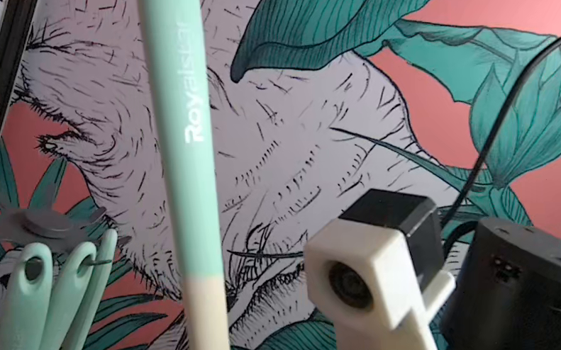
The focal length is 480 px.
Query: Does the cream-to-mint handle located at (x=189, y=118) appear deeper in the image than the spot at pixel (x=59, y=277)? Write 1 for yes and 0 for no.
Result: 0
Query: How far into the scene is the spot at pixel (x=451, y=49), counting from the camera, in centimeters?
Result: roughly 67.7 centimeters
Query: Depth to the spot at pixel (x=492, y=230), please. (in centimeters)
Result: roughly 24.6 centimeters
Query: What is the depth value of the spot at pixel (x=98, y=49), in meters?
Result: roughly 0.735 meters
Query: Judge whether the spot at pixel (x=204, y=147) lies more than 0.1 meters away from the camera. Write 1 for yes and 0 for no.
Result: 0
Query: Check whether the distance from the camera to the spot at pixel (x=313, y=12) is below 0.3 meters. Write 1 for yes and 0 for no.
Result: 0
